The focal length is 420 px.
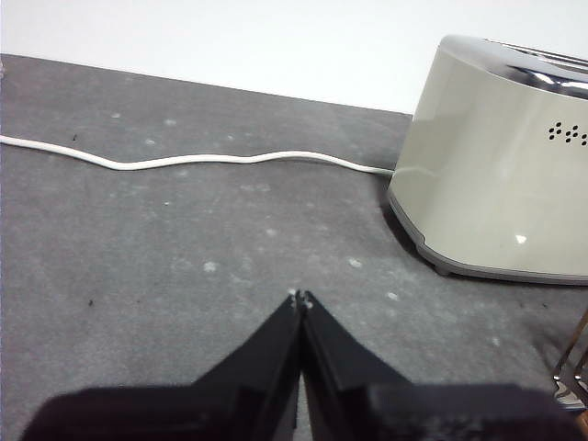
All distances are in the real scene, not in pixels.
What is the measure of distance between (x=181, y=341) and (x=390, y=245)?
0.22 metres

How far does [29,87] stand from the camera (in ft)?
1.80

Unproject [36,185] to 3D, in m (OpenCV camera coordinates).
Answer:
(-0.233, -0.032, 0.369)

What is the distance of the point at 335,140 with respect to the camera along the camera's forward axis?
2.006 feet

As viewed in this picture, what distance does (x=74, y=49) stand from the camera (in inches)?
25.93

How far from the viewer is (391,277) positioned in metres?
0.36

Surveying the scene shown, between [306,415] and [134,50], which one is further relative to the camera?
[134,50]

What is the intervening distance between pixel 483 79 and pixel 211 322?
255 mm

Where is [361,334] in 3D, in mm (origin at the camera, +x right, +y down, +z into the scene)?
(43, 80, 295)

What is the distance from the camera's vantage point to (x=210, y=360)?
0.830 ft

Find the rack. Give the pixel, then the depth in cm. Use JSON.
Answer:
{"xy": [573, 363], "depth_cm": 31.1}

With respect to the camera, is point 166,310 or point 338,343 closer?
point 338,343

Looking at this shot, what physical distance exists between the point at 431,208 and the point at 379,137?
0.33 meters

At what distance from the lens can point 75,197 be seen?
36.6 centimetres

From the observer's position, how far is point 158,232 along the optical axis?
346 mm

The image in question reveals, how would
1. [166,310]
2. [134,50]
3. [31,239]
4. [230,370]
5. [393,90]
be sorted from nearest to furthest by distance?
[230,370] → [166,310] → [31,239] → [134,50] → [393,90]

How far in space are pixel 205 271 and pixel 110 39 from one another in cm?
52.4

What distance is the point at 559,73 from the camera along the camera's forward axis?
0.941 feet
